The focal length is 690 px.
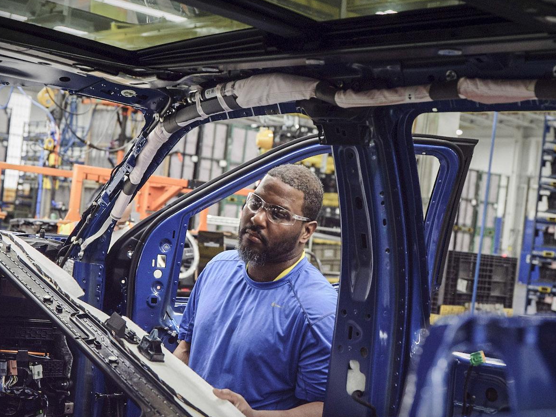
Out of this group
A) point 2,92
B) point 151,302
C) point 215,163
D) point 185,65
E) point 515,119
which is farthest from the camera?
point 515,119

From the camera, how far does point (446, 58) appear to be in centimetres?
205

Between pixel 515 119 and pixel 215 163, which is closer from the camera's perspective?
pixel 215 163

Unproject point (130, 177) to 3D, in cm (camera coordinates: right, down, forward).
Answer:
(-80, -17, 374)

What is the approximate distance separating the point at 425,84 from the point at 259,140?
26.6 ft

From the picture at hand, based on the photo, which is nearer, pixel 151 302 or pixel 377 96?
pixel 377 96

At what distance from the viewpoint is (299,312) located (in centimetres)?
292

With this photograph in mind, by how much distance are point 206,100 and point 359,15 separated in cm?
114

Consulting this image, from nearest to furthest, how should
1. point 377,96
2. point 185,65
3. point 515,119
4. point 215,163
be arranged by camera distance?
point 377,96 → point 185,65 → point 215,163 → point 515,119

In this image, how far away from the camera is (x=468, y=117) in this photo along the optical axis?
24821 mm

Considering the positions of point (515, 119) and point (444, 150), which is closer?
point (444, 150)

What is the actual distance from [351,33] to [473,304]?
5.44m

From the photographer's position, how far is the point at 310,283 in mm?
3067

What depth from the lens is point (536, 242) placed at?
12.1 meters

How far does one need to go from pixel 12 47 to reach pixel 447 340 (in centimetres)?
228

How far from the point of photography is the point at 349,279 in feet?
8.91

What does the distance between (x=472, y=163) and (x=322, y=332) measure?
24.7m

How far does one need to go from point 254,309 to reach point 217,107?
2.92 ft

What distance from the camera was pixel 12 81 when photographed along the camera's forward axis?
128 inches

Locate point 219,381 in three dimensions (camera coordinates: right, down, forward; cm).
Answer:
(-25, 74, 292)

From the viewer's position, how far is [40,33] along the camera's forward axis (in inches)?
107

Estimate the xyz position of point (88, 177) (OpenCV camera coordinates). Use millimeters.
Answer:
(-2661, -434, 9697)

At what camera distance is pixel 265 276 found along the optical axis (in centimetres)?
310
